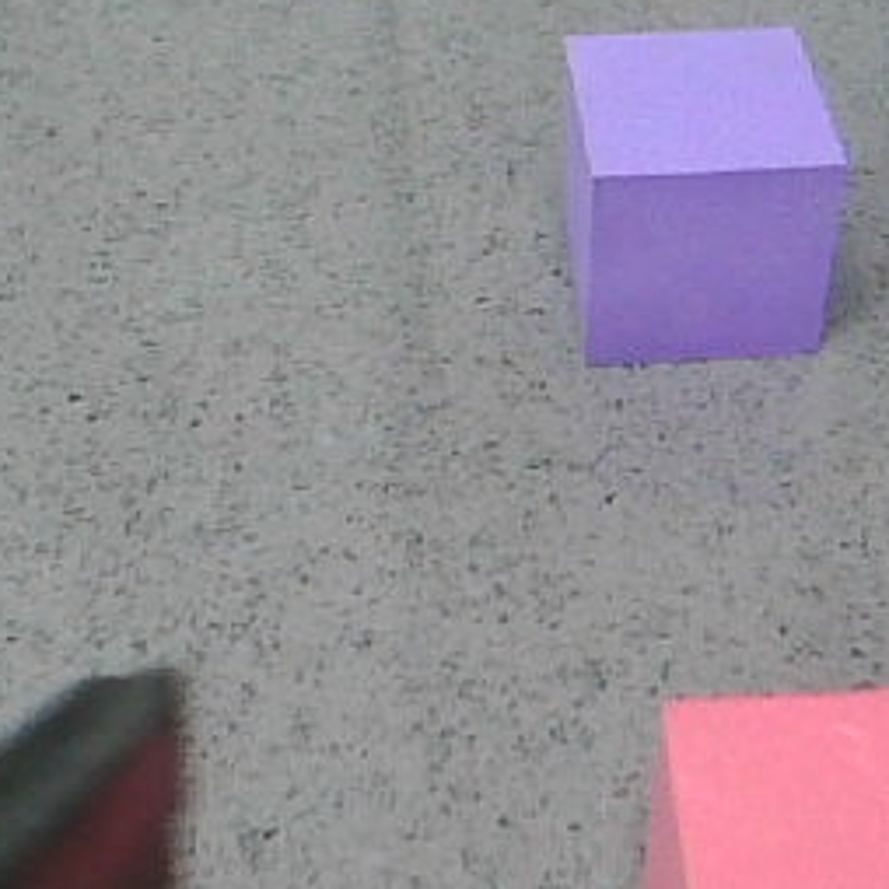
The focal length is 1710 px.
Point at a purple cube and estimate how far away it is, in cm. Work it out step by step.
Pixel: (708, 176)
Edges: (701, 34), (716, 356)
Size in pixels = √((716 − 701)² + (356 − 34)²) = 322 px
Real size ≈ 8.1 cm
Distance from the camera = focal length × real size / size in pixels = 1710 × 8.1 / 322 = 43.0 cm
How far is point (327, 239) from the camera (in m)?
0.468
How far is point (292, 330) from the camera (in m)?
0.440
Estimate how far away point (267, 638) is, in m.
0.369
